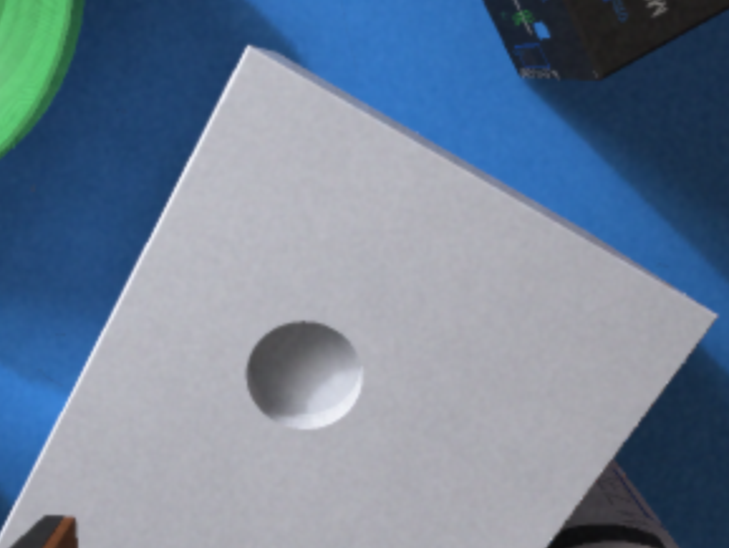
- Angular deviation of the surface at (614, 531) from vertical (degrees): 0
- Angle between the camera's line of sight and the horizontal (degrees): 74
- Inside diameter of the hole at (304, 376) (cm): 1.9
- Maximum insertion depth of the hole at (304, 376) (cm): 0.6
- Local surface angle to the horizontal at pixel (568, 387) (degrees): 0
